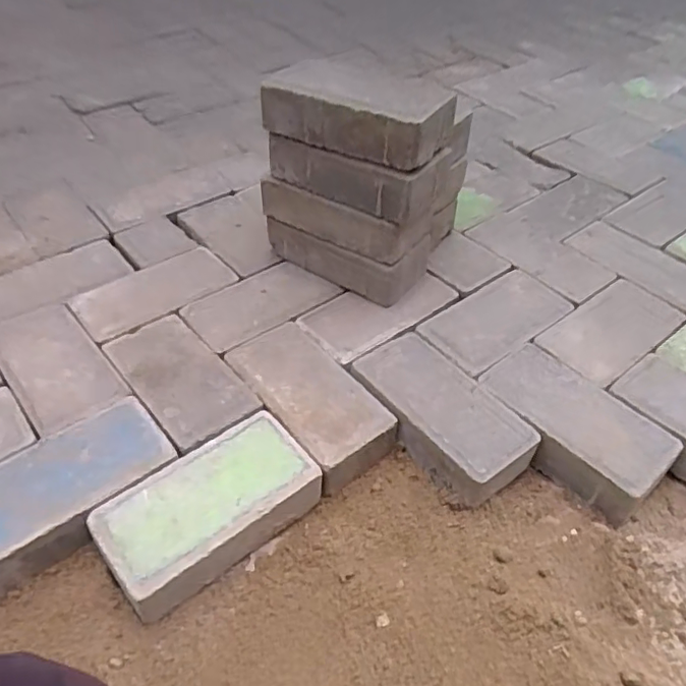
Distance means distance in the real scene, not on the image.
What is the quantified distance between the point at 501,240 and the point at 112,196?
642 mm

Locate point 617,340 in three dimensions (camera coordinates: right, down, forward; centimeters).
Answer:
(34.7, -0.3, 75.1)

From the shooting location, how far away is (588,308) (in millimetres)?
794

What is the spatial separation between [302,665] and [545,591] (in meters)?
0.240

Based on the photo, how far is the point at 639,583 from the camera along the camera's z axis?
58.6 centimetres

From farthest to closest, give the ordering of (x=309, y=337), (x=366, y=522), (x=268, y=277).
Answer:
(x=268, y=277), (x=309, y=337), (x=366, y=522)

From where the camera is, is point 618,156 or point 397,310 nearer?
point 397,310

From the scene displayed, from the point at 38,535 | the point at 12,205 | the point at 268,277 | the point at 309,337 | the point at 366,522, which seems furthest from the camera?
the point at 12,205

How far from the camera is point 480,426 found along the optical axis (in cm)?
65.4

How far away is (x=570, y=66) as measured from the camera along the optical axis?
1396mm

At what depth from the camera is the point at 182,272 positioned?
0.854m

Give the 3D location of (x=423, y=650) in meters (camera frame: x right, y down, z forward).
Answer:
(0.073, 0.279, 0.537)

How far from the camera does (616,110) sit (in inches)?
48.11

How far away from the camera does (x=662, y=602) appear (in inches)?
22.76

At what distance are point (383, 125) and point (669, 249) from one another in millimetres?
530

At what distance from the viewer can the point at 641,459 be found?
61.7 centimetres

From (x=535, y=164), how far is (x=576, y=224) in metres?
0.195

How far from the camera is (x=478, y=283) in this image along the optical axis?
2.684ft

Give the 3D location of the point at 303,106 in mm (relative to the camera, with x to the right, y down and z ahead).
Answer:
(-46, -276, 691)

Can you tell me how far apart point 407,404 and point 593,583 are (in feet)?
0.847

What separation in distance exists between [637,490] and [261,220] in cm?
60.5

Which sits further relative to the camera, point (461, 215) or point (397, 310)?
point (461, 215)

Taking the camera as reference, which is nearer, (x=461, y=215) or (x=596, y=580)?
(x=596, y=580)
